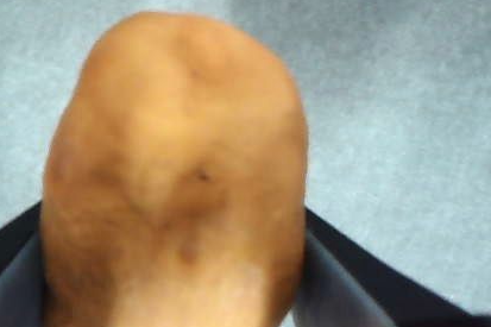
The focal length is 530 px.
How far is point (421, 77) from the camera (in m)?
0.212
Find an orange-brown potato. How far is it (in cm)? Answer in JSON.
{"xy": [174, 211], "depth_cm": 8.8}
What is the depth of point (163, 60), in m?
0.095
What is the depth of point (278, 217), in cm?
9.6
